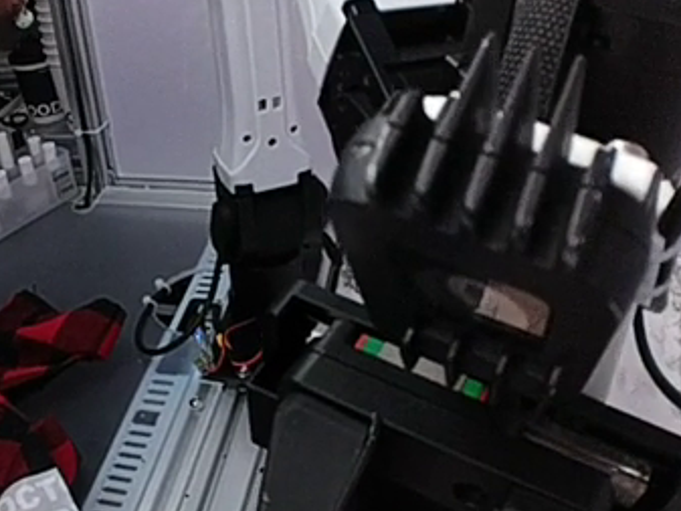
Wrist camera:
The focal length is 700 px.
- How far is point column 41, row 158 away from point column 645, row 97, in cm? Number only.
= 71.1
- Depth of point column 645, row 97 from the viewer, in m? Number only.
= 0.150
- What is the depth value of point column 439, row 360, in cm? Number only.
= 10.6
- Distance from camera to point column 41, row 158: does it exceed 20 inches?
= Yes.
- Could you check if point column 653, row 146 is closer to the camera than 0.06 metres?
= No.
